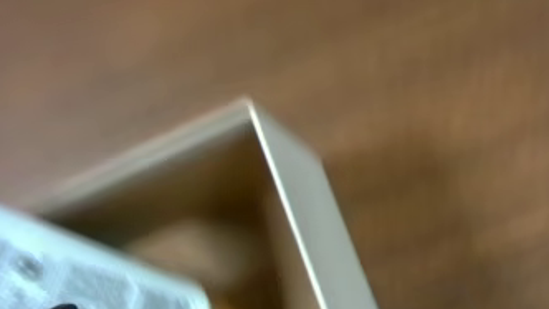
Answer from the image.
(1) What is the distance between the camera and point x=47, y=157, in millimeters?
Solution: It's about 378mm away.
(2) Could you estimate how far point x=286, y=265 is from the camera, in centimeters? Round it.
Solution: I'd say 30cm.
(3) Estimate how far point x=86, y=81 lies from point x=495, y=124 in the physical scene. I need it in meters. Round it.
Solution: My estimate is 0.27m.
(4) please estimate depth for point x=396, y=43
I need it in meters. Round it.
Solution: About 0.31m.
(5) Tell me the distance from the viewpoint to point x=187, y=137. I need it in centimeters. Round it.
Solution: It's roughly 23cm from the lens.
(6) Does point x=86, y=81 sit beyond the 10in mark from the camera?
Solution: yes
